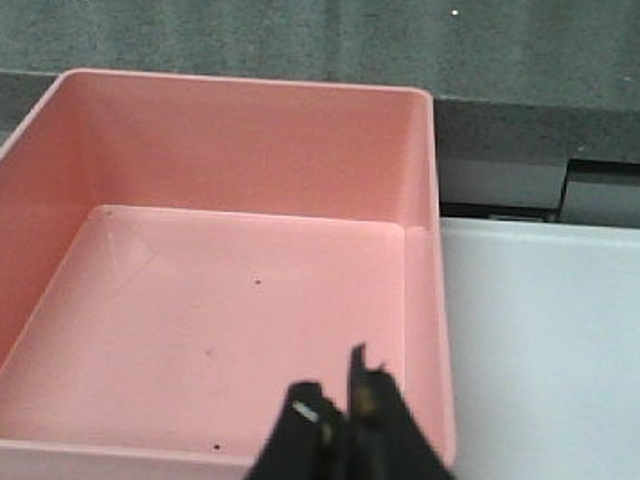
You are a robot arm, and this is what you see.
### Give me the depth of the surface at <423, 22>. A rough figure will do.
About 69 cm

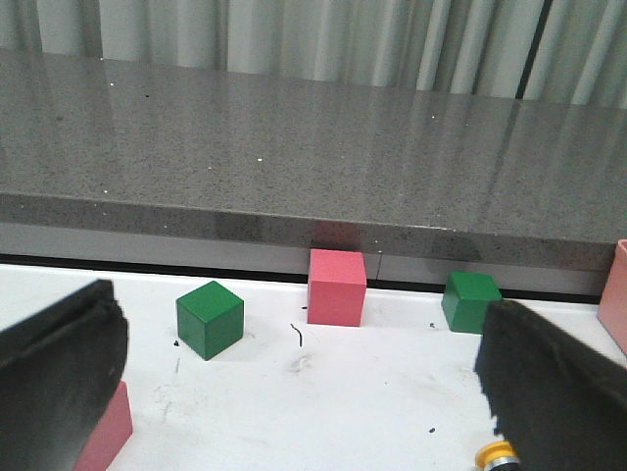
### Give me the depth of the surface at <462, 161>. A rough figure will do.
About 73 cm

